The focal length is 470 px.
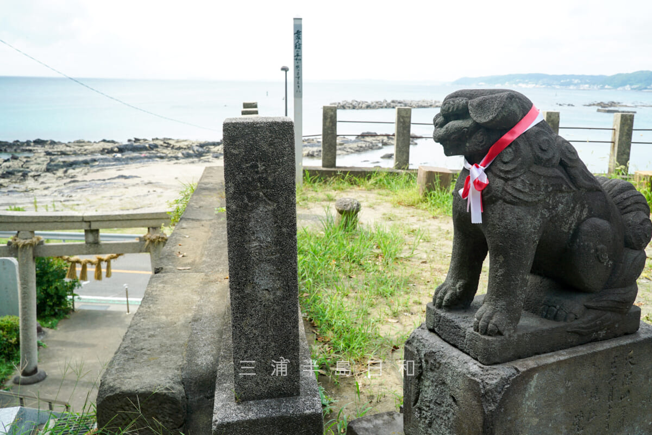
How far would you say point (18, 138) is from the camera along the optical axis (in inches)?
1606

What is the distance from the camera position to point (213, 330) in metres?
2.78

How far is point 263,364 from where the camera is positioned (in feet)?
6.26

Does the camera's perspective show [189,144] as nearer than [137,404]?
No

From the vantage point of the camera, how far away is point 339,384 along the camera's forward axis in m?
2.78

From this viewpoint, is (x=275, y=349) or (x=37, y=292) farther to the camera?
(x=37, y=292)

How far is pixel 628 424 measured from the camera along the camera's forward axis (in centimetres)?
202

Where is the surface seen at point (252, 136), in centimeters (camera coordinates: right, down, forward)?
(-26, -29, 167)

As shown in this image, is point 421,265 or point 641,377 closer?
point 641,377

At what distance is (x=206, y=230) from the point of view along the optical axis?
4.97m

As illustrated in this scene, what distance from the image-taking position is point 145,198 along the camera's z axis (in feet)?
52.8

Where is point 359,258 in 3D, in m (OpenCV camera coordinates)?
(0.33, 0.40, 4.59)

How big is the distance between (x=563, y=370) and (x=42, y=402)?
7.21 metres

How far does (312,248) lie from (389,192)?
3.75 metres

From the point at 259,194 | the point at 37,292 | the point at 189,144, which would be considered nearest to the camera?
the point at 259,194

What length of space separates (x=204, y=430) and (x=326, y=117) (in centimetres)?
759

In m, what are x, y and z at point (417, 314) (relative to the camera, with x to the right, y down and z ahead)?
(0.71, 0.75, 3.60)

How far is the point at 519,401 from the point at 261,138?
1.34m

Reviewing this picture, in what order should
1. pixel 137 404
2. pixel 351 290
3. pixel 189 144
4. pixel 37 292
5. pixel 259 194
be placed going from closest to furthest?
pixel 259 194 < pixel 137 404 < pixel 351 290 < pixel 37 292 < pixel 189 144

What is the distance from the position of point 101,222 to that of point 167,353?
4.55 meters

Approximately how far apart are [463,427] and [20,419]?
2235mm

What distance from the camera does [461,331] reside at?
1.81 metres

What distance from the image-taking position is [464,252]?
1919 millimetres
